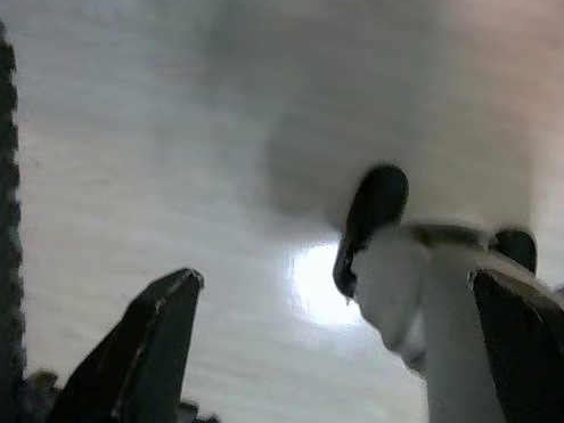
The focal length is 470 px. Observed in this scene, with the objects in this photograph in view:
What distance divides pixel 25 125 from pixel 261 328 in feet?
1.340

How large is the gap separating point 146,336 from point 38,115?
607 millimetres

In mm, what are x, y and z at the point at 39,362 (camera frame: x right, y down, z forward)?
(-349, 216, 674)

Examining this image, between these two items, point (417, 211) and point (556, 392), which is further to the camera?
point (417, 211)

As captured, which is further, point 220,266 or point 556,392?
point 220,266

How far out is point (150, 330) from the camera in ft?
0.266

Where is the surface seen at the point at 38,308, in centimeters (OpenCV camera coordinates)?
(-34.0, 13.5, 65.5)

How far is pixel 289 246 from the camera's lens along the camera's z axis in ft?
2.048

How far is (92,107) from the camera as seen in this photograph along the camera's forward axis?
59.2 cm

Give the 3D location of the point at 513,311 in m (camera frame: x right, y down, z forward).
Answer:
(0.047, 0.020, 0.091)

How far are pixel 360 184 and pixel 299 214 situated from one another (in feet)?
0.302

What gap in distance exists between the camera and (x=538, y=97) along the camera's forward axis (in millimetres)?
570

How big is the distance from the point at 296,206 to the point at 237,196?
0.260ft

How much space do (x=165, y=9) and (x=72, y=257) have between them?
348mm

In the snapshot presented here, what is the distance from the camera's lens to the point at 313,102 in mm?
580

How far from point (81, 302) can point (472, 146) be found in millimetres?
573

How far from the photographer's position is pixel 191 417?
675mm

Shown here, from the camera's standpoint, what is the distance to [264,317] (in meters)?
0.648

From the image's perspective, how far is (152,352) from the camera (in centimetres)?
7.9

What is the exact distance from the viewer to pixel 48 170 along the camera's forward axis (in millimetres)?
613
